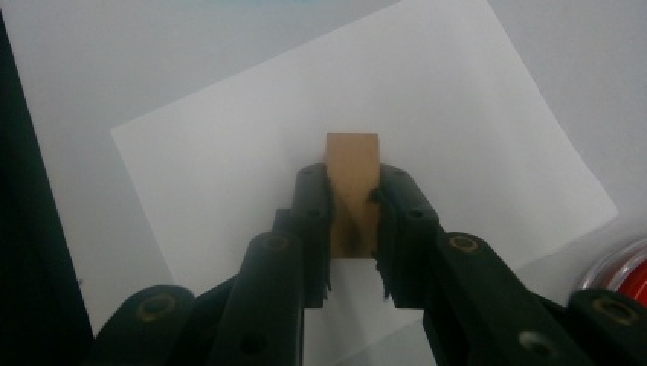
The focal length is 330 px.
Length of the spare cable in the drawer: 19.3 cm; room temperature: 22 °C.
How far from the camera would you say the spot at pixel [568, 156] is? 0.120 m.
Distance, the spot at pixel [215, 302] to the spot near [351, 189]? 0.045 m.
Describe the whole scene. A black two-fingered gripper is closed on a small tan block above a white sheet on a pale surface. Part of a round red object with a clear rim shows at the lower right. A dark area runs along the left edge.
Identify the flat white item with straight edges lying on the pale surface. It looks like a sheet of white paper.
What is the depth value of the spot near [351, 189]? 0.092 m.
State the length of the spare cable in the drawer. 19.3 cm
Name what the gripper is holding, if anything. A small tan rectangular block
